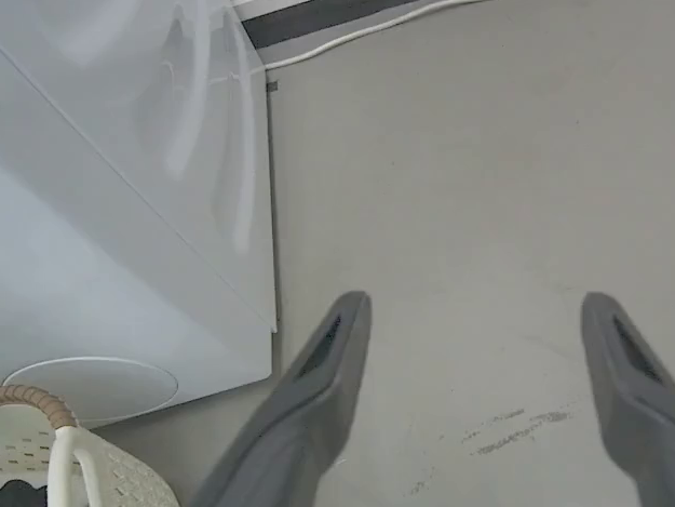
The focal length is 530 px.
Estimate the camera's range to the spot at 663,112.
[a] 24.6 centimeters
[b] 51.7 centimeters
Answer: [b]
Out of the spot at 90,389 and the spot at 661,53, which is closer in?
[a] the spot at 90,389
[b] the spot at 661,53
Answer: [a]
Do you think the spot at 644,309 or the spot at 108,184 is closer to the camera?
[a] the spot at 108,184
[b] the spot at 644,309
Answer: [a]
